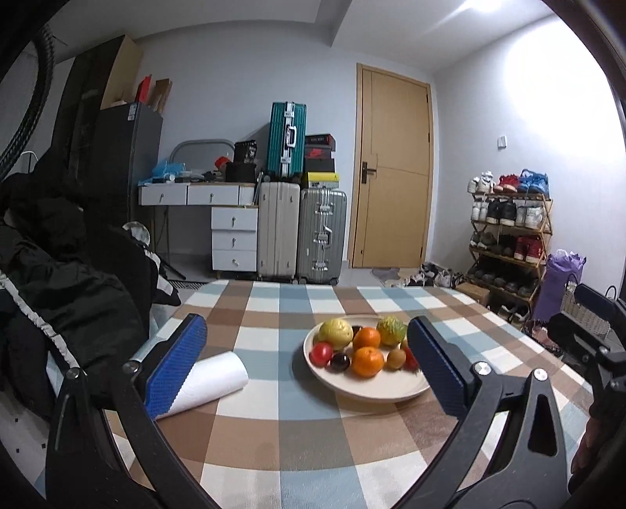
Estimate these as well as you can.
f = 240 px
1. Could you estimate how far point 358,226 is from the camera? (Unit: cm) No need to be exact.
Depth: 264 centimeters.
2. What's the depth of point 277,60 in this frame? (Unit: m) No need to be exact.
That's 2.18 meters.
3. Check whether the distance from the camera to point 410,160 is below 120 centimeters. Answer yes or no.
no
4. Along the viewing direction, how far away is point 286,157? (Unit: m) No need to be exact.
2.02 meters or so.
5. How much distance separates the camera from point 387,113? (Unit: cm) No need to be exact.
About 256 centimeters from the camera.
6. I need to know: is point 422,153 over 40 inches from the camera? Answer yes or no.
yes
